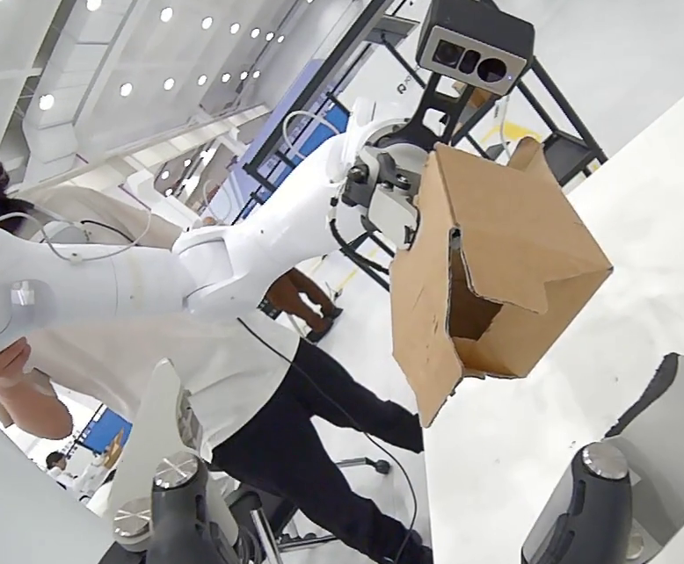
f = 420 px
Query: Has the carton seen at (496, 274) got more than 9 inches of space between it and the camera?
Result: no
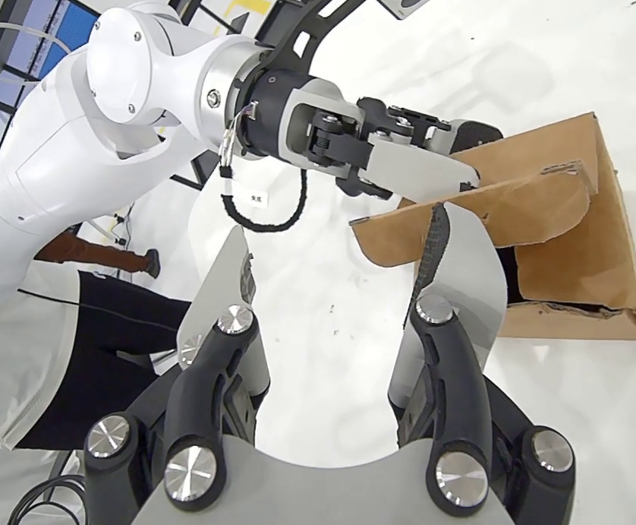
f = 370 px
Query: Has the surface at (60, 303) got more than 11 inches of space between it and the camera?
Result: yes
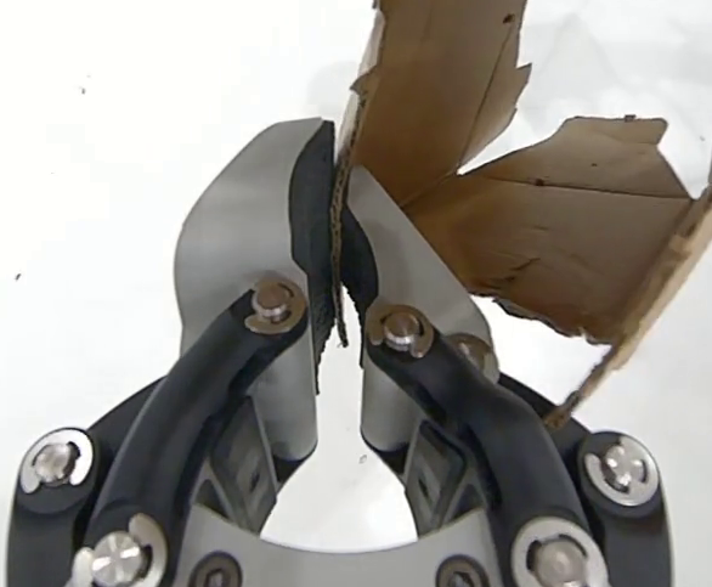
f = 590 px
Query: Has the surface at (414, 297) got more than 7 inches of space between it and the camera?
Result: no
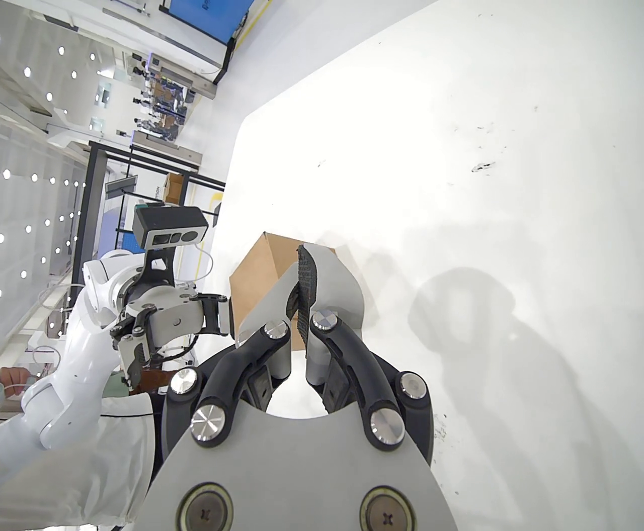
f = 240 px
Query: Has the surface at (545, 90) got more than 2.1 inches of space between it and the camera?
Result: yes
